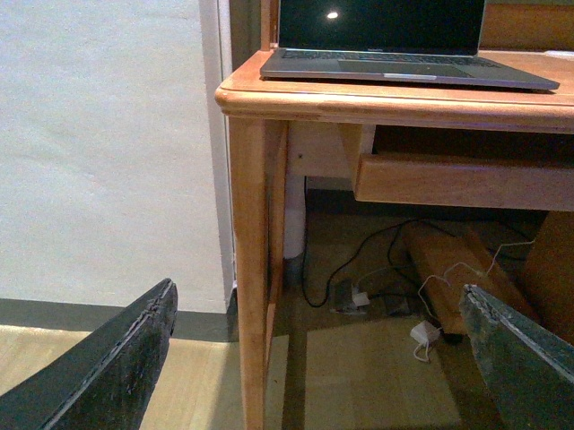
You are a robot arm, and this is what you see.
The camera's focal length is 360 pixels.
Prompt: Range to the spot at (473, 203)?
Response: Approximately 36 centimetres.

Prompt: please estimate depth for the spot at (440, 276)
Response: Around 106 centimetres.

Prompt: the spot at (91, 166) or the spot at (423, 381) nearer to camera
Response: The spot at (91, 166) is nearer.

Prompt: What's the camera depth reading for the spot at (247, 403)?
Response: Depth: 61 centimetres.

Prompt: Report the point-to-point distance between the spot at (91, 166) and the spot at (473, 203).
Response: Best guess: 67 centimetres.

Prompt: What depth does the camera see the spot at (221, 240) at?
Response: Close to 80 centimetres.

